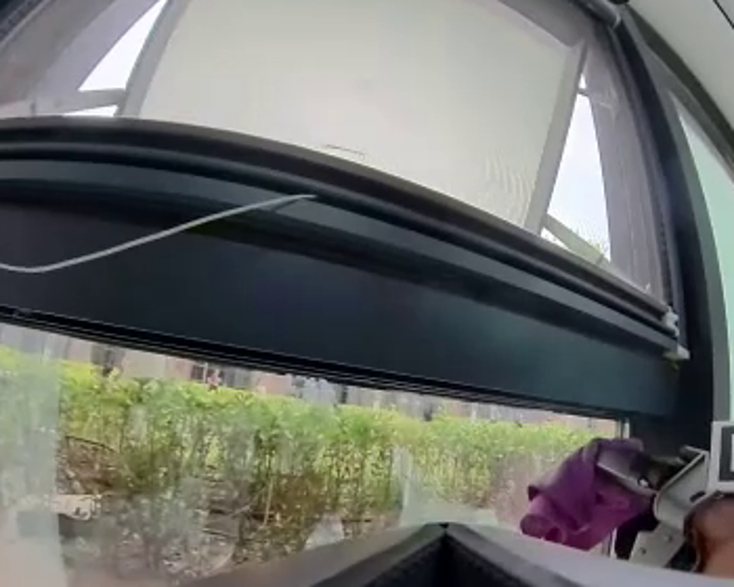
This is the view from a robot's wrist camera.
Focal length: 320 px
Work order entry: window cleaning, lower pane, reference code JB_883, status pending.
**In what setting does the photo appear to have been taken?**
Beside a window with greenery beyond it.

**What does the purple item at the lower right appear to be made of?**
The purple item appears to be made of fabric.

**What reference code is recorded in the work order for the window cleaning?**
The reference code recorded in the work order is JB_883.

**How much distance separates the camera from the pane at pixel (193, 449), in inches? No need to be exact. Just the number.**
10

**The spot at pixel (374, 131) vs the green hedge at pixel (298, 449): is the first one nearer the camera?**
no

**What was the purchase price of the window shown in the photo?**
Cannot be determined from the photo.

